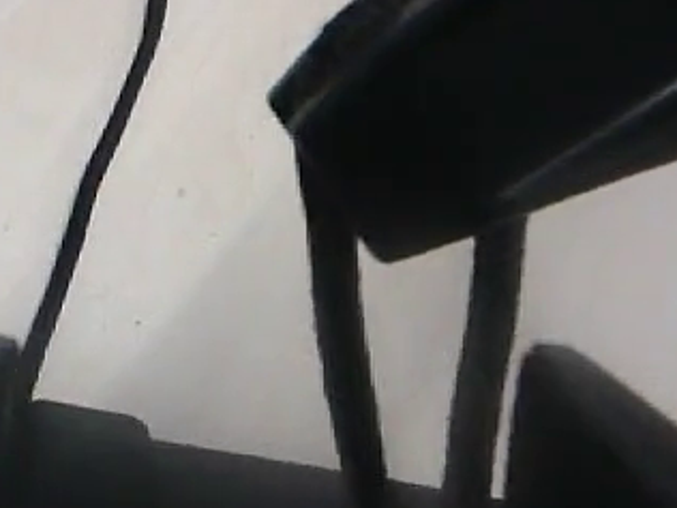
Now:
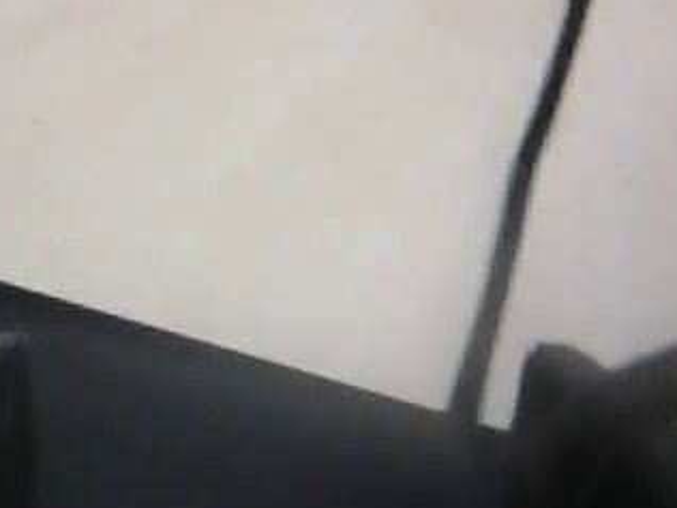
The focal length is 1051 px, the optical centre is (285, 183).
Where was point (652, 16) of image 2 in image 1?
[214, 51]
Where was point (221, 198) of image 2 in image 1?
out of view
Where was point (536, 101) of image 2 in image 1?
[107, 128]
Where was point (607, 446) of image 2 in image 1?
on the gripper
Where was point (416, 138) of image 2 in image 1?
out of view
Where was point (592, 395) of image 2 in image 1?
on the gripper
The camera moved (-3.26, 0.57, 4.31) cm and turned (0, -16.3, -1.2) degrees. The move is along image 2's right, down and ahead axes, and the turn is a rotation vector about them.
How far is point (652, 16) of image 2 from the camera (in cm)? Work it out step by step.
In image 1: (214, 51)
Lens distortion: small
Corrected for the turn = (214, 51) rotated by (0, 16.3, 1.2) degrees = (520, 50)
Parallax in x = 520 - 652 = -132 px
Pixels from centre = 520 - 285 = 235 px
Depth = (focal length × move right - pixels from centre × move ahead) / parallax = (1051 × (-3.26) - 235 × 4.31) / (-132) = (-3426.26 - 1012.85) / (-132) = -4439.11 / (-132) = 33.6 cm
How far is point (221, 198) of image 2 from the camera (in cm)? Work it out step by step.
In image 1: out of view, so can't triangulate
Depth ≈ 27.8 cm
